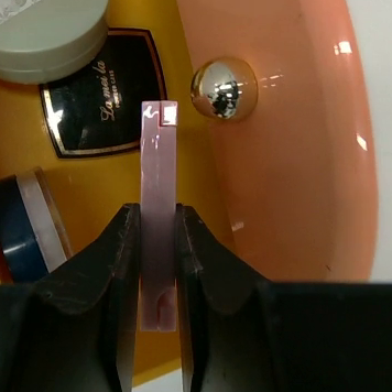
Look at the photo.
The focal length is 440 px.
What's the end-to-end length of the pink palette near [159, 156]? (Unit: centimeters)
7.0
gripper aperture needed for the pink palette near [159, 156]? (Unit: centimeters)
1.0
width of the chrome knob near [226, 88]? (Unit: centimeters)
2.3
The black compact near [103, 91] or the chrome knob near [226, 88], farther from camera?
black compact
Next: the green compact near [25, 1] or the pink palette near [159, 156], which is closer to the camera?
pink palette
